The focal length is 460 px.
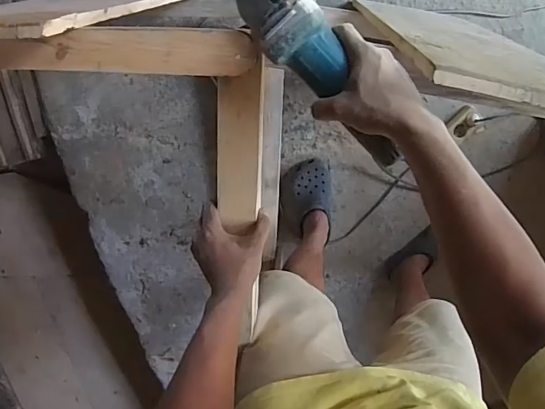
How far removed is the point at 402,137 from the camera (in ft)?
1.28

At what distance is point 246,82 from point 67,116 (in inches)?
35.77

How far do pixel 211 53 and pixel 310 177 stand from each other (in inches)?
29.40

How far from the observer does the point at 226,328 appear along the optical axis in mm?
507

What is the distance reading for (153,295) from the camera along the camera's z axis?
138.7 cm

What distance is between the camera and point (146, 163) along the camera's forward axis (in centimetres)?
122.3

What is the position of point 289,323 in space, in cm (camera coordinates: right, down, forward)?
(2.7, 18.3, 68.8)

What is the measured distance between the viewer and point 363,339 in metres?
1.40

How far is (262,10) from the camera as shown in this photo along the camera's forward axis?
419mm

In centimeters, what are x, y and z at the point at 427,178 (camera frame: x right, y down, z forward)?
(13.5, -1.9, 38.5)

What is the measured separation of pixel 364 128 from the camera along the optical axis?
41.7cm

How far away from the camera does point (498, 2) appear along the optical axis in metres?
1.02

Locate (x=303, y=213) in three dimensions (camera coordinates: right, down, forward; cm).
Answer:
(8.0, 2.5, 120.1)

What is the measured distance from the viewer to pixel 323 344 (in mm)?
665
